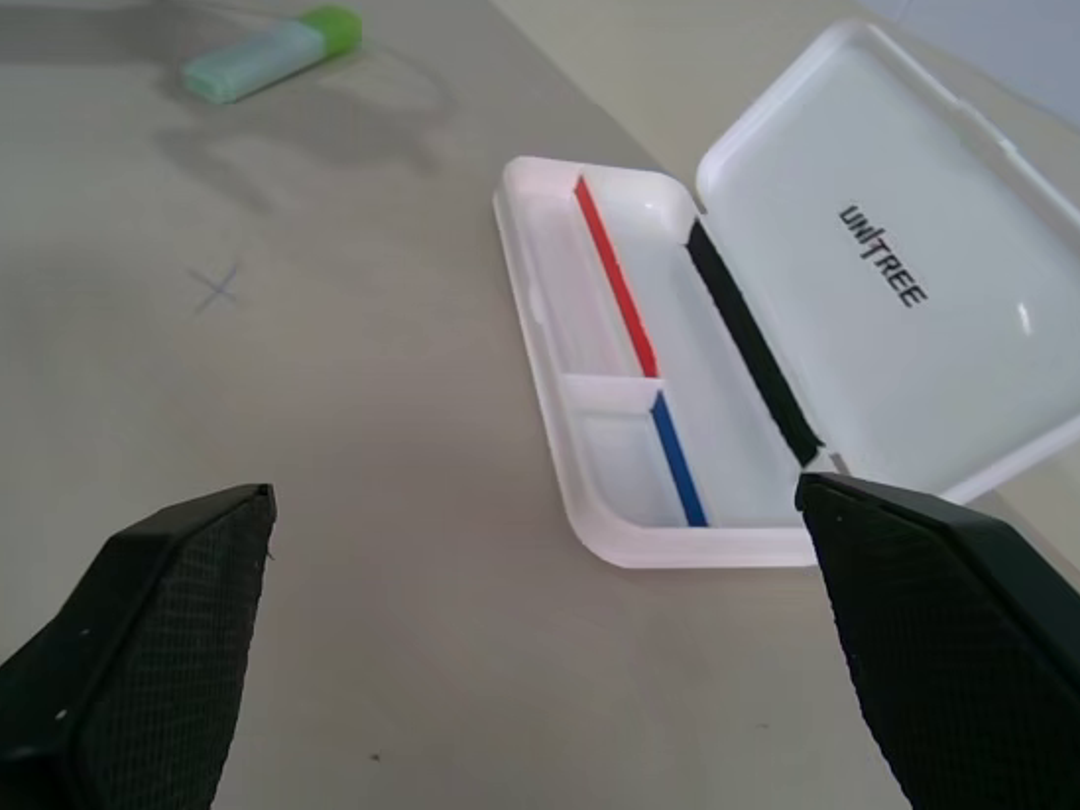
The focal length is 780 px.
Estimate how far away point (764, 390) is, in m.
0.286
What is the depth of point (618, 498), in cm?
25.2
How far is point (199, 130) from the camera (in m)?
0.350
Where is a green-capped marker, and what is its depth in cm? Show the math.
Location: (284, 48)
Edge pixels: (264, 31), (283, 76)
Span in pixels = √((283 − 264)² + (76 − 31)²) = 49 px
True span ≈ 2.5 cm
Depth = focal length × true span ÷ span in pixels = 780 × 2.5 ÷ 49 = 39.8 cm
